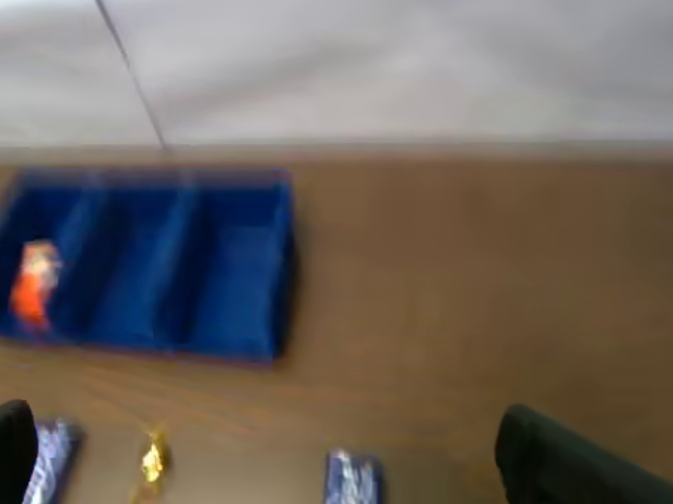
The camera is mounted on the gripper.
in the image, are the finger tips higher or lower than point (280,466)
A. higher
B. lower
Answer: A
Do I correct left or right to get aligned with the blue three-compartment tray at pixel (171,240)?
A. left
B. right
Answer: A
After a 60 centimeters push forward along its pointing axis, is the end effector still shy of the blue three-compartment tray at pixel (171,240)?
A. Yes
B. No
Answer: B
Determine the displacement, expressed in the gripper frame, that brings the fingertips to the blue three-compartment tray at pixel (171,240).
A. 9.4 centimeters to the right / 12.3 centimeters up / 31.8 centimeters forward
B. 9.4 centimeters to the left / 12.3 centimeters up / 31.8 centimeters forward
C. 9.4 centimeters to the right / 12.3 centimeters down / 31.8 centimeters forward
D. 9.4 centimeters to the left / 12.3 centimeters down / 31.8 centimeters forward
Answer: D
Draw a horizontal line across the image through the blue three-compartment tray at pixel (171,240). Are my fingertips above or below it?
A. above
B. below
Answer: B
